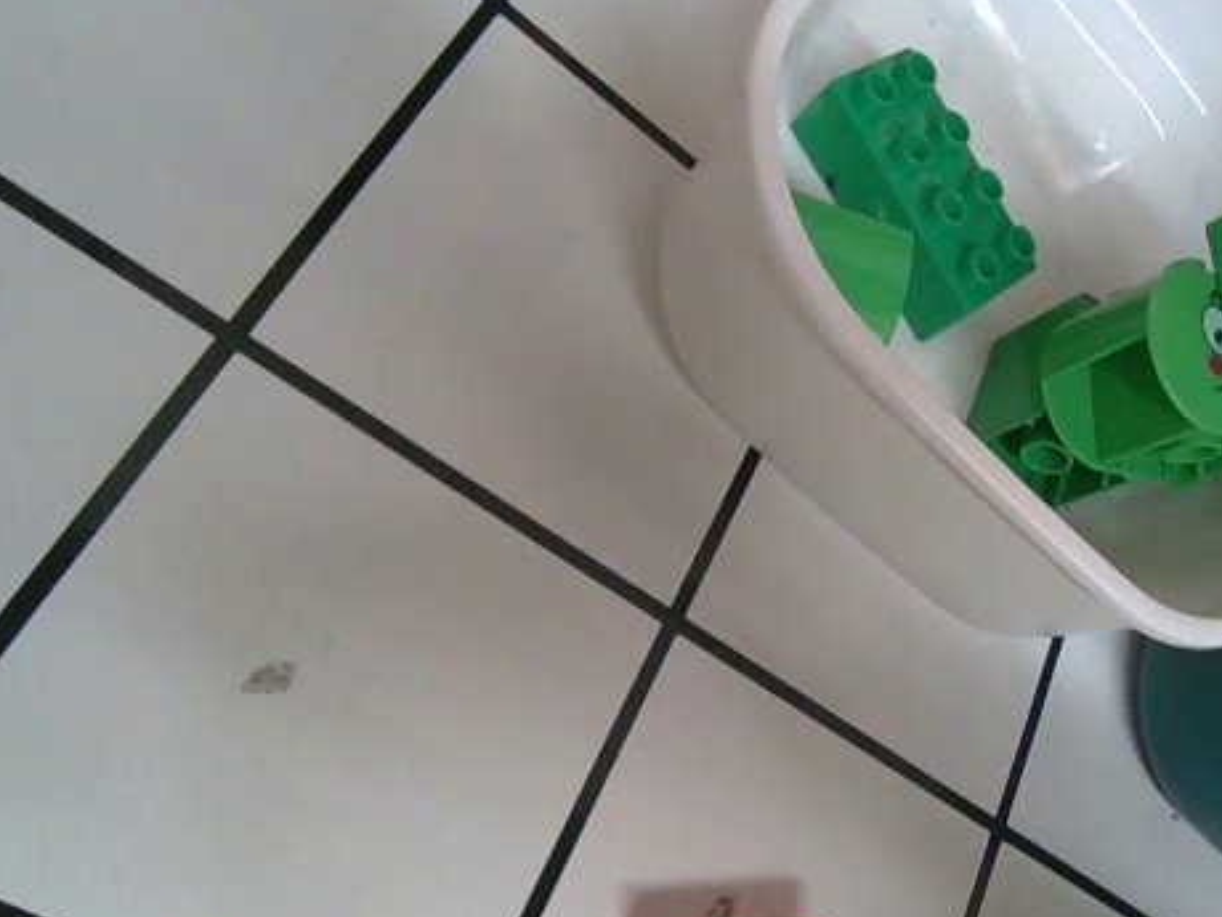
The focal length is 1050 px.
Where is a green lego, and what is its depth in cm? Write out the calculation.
Location: (880, 136)
Endpoints: (849, 75), (985, 301)
Apparent span = sqrt((985 - 849)^2 + (301 - 75)^2) = 264 px
Real span ≈ 6.2 cm
Distance = focal length * real span / apparent span = 1050 * 6.2 / 264 = 24.7 cm
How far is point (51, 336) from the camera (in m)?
0.174
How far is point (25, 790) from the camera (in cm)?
16.2
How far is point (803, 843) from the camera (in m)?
0.230
